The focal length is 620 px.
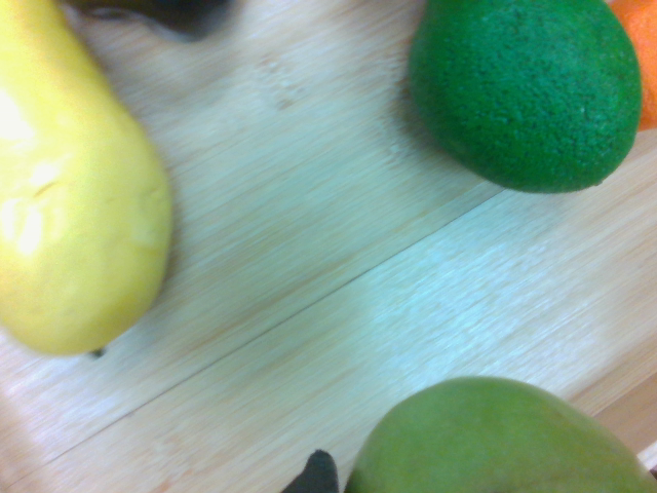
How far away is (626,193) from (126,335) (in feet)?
0.617

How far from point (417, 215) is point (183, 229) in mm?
80

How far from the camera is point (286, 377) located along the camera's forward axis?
21.5cm

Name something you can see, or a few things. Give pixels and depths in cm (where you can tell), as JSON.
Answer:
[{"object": "dark green fruit", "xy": [525, 92]}, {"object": "yellow fruit", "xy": [71, 195], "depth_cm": 15.7}, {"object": "apple", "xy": [497, 440]}]

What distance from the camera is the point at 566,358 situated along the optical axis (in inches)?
9.46

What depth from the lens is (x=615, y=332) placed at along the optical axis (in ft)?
0.797

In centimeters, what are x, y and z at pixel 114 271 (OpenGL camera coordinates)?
(-5.7, -0.6, -16.6)

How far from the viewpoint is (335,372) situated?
22.0 centimetres

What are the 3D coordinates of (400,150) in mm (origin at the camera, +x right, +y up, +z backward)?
(25, 34, -214)

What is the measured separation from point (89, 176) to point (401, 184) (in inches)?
4.07

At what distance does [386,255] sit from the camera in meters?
0.218

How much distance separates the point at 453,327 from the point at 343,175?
6.9 centimetres

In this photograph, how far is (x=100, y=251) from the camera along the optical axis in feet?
0.532

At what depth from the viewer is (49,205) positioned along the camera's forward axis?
0.156 m

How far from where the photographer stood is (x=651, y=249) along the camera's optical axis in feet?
0.797
